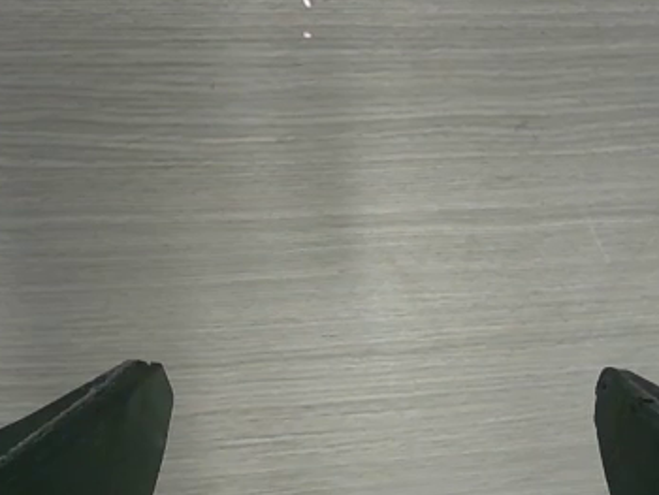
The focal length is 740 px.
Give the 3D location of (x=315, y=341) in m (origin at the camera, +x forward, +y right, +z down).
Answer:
(0.365, -0.006, 0.047)

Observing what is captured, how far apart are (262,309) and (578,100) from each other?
0.186m

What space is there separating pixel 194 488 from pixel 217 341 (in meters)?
0.076

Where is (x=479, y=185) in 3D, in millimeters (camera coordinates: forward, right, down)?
(362, 74, -30)

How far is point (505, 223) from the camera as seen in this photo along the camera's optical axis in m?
0.364

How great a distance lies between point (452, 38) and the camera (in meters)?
0.354

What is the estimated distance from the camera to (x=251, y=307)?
0.361m

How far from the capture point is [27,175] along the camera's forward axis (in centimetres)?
35.0

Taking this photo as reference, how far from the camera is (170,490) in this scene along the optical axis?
0.369m

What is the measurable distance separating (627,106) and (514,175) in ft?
0.222

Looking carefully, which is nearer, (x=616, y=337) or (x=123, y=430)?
(x=123, y=430)

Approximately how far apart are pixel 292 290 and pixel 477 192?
0.336 ft

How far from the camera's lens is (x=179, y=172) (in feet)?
1.158

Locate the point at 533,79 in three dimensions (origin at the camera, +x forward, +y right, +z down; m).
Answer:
(0.358, 0.100, -0.082)

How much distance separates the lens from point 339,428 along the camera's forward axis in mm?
371

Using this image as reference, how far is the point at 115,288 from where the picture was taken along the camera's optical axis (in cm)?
35.7

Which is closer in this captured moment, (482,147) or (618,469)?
(618,469)

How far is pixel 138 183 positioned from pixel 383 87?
0.402 ft

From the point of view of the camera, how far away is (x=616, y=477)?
130 millimetres

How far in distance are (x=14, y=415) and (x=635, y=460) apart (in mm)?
317

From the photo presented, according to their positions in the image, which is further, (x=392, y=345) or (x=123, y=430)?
(x=392, y=345)
